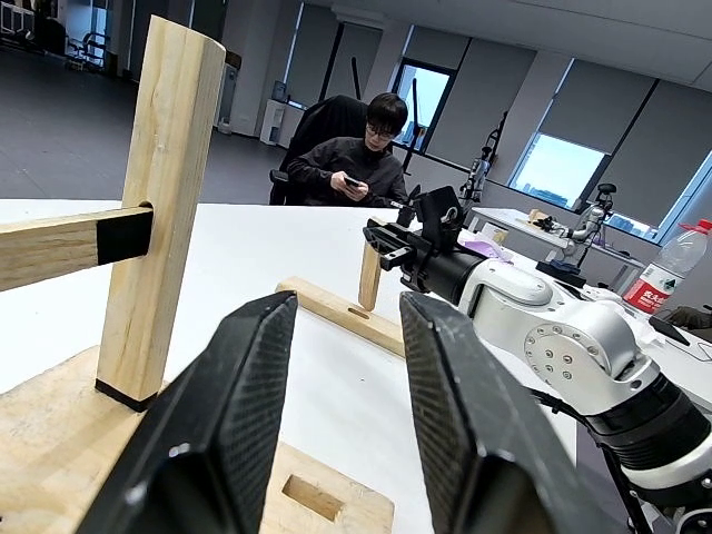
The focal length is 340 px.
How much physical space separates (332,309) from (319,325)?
1.04 inches

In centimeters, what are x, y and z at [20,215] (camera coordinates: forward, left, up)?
(38.7, 38.7, 7.9)

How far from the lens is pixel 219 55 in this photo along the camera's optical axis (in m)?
0.179

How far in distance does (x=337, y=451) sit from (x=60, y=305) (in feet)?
0.895

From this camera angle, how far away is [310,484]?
207 millimetres

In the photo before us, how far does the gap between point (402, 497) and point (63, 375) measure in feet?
0.806

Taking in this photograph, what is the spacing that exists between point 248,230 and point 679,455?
584mm

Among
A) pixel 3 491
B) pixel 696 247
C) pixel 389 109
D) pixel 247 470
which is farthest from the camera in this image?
pixel 389 109

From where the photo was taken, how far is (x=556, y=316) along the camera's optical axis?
241mm

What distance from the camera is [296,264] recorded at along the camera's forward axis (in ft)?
1.799

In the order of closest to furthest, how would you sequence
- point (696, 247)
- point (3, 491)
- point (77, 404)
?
1. point (3, 491)
2. point (77, 404)
3. point (696, 247)

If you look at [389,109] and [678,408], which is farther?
[389,109]

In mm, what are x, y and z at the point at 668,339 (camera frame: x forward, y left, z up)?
(942, -875, -157)

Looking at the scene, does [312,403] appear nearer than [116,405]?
No

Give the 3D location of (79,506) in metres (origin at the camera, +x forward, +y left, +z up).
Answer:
(0.157, 0.130, -0.105)

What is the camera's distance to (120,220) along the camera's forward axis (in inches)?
6.86

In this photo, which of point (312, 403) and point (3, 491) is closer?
point (3, 491)

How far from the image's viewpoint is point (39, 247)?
14.1 cm

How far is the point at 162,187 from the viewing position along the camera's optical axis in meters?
0.185

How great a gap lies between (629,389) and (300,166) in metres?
1.587

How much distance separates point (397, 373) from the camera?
1.265 feet

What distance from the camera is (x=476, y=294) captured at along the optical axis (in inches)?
11.02

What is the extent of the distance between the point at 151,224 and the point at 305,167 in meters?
1.506
